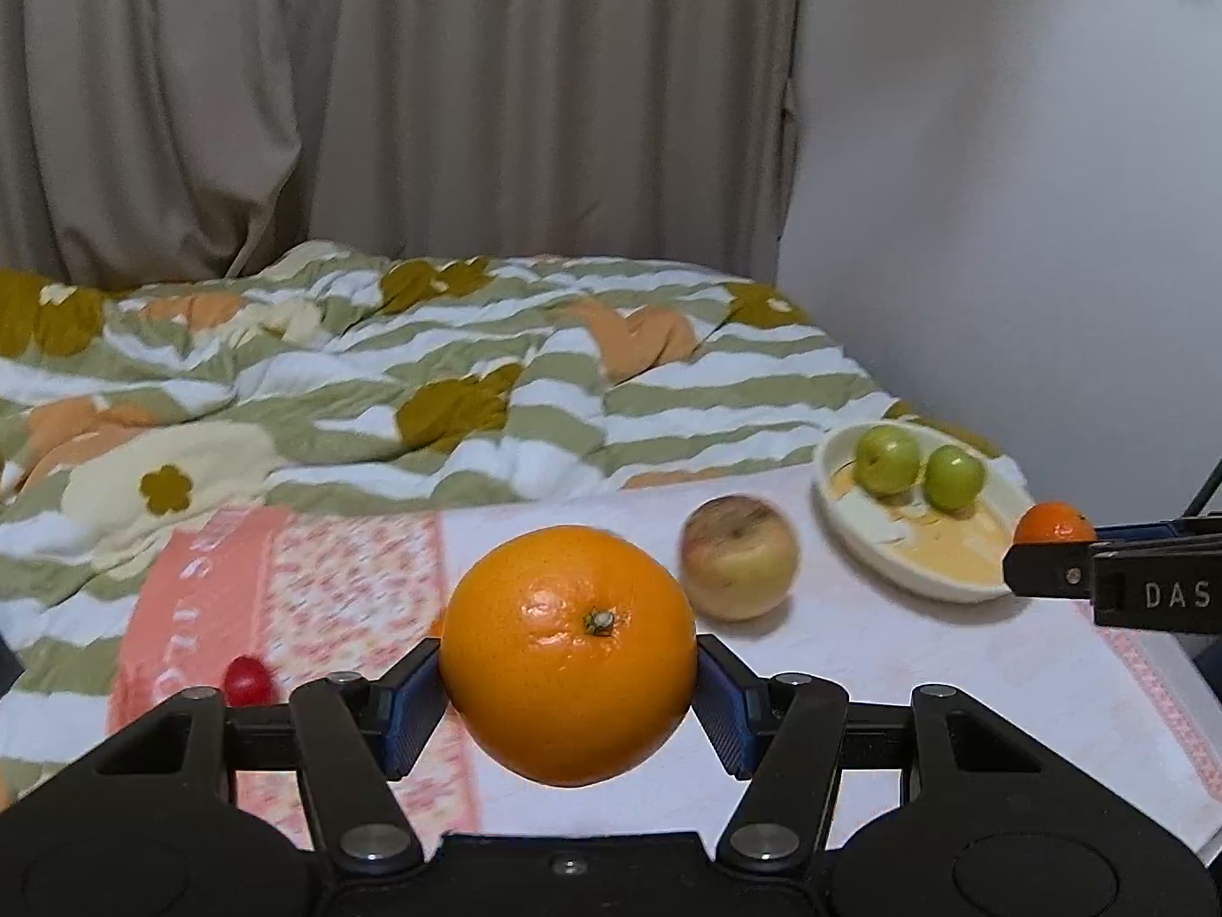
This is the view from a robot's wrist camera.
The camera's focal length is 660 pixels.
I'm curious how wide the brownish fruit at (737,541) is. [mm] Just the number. 67
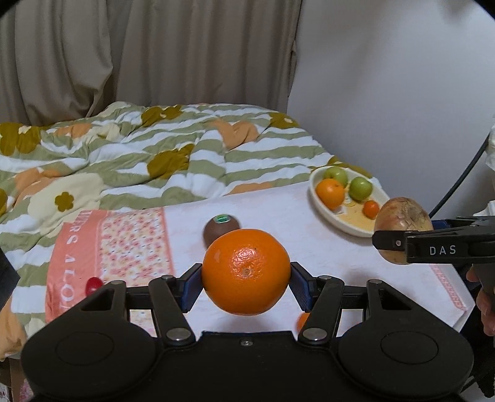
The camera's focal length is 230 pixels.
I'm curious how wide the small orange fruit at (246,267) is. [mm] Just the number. 53
